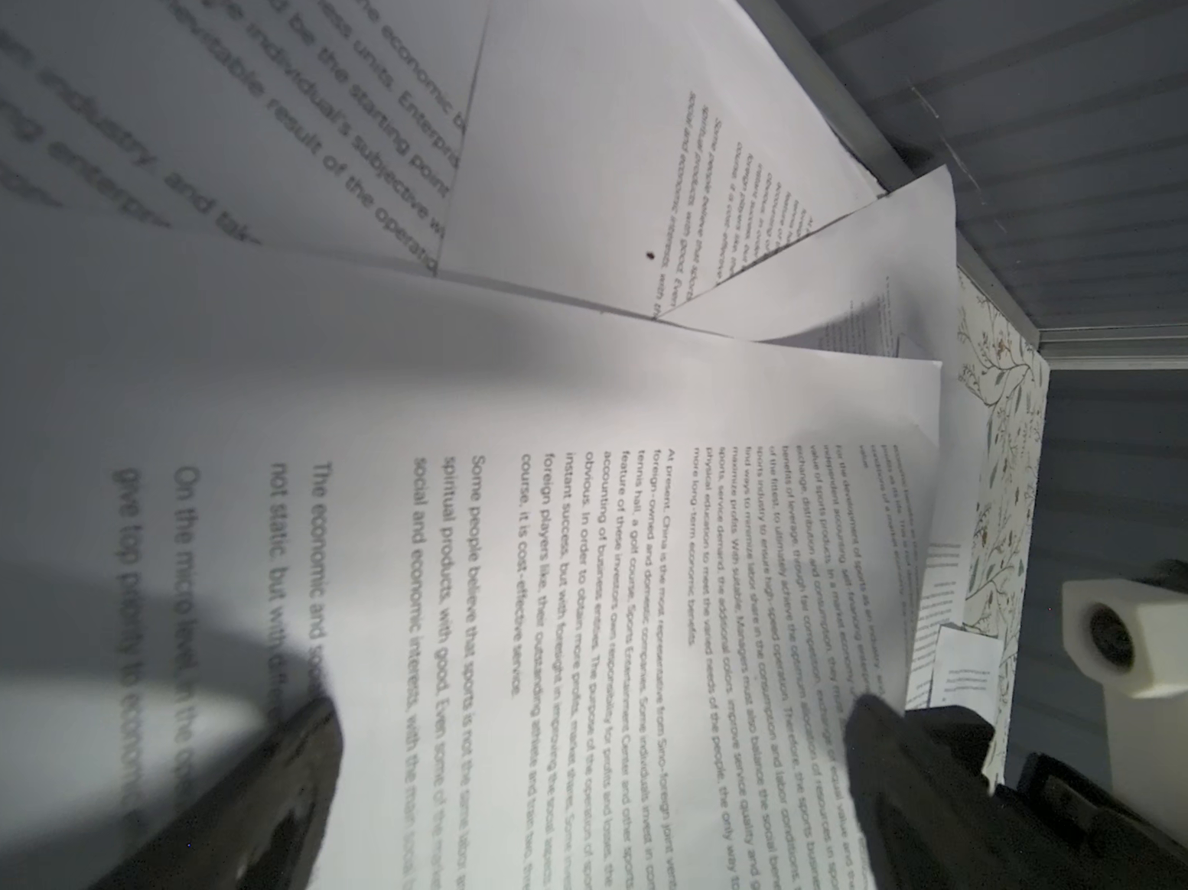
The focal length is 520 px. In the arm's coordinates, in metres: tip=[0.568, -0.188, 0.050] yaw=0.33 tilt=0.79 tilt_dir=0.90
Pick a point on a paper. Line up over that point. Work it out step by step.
Paper: at (556, 528)
Spot straight below the gripper: (501, 666)
Error right in the picture ≈ 0.016 m
Error up in the picture ≈ 0.027 m
Picture right, in the arm's axes = (cos(yaw), sin(yaw)) = (cos(0.33), sin(0.33)) = (0.946, 0.324)
Picture up, in the arm's axes = (-sin(yaw), cos(yaw)) = (-0.324, 0.946)
Move = error right × picture right + error up × picture up = 0.016 × (0.946, 0.324) + 0.027 × (-0.324, 0.946) = (0.006, 0.031) m
New position = tip + move = (0.568, -0.188) + (0.006, 0.031) = (0.574, -0.157) m
Distance to move = √(0.006² + 0.031²) = 0.032 m
Lined up before the move (within 0.02 m)? 0.032 ≥ 0.02, so no
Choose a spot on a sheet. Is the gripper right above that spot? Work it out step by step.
Sheet: at (250, 108)
Spot straight below the gripper: (501, 666)
Error right in the picture ≈ -0.043 m
Error up in the picture ≈ 0.099 m
Picture right, in the arm's axes = (cos(yaw), sin(yaw)) = (cos(0.33), sin(0.33)) = (0.946, 0.324)
Picture up, in the arm's axes = (-sin(yaw), cos(yaw)) = (-0.324, 0.946)
Move = error right × picture right + error up × picture up = -0.043 × (0.946, 0.324) + 0.099 × (-0.324, 0.946) = (-0.073, 0.080) m
New position = tip + move = (0.568, -0.188) + (-0.073, 0.080) = (0.495, -0.108) m
Distance to move = √((-0.073)² + 0.080²) = 0.108 m
Lined up (within 0.02 m)? 0.108 ≥ 0.02, so no
